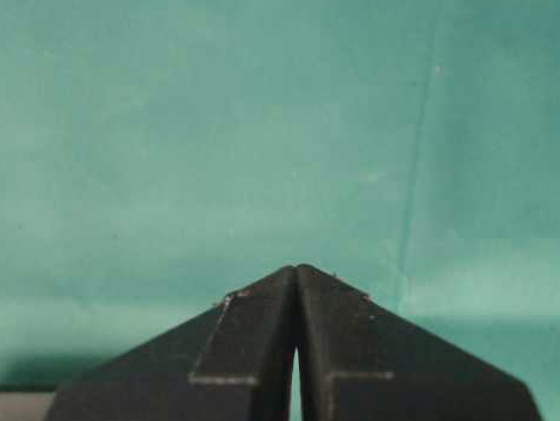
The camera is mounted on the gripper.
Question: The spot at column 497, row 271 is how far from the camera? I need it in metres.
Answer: Roughly 0.374 metres from the viewpoint.

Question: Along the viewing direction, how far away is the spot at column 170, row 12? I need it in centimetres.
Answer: It's about 32.6 centimetres away.

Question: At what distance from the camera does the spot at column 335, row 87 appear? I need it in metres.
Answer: Roughly 0.344 metres from the viewpoint.

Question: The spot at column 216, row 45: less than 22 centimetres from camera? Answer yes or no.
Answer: No.

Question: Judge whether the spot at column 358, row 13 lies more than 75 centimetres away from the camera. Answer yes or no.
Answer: No.

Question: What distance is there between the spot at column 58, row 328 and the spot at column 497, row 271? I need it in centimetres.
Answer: Roughly 20.8 centimetres.

